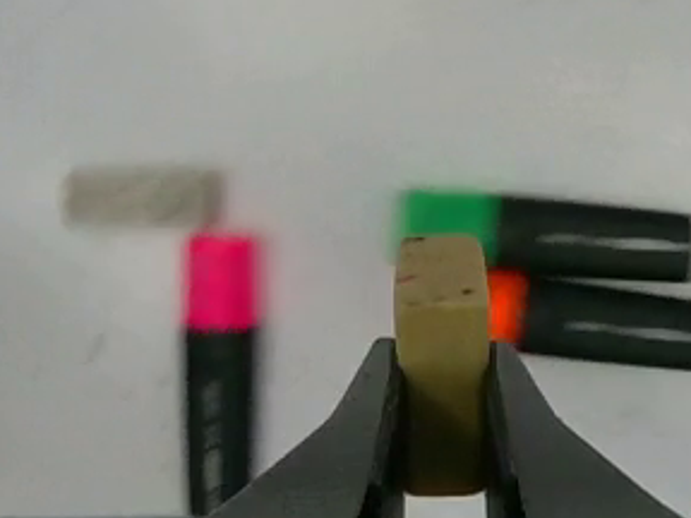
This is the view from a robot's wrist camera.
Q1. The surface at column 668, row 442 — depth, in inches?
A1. Estimated at 12.6 inches.

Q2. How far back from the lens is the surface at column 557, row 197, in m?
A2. Maybe 0.321 metres.

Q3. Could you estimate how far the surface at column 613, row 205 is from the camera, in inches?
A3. 12.5 inches from the camera.

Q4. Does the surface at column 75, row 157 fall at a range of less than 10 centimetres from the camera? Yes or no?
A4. no

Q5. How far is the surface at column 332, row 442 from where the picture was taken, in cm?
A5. Roughly 10.3 centimetres.

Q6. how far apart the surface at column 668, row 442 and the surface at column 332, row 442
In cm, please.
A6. Best guess: 25.0 centimetres.

